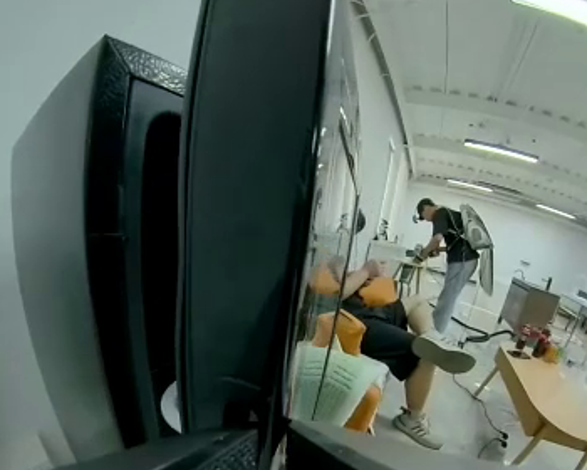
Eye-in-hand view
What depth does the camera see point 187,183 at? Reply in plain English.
The distance between the lens and point 187,183 is 9.5 centimetres.

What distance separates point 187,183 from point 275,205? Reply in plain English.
A straight line from point 187,183 to point 275,205 would be 3.7 centimetres long.

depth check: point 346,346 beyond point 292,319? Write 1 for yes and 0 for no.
1

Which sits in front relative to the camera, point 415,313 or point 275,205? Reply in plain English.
Of point 415,313 and point 275,205, the camera is closer to point 275,205.

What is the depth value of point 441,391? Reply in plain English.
From where the picture was taken, point 441,391 is about 137.9 centimetres away.

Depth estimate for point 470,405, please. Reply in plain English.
Seen from the camera, point 470,405 lies at a depth of 125.1 centimetres.

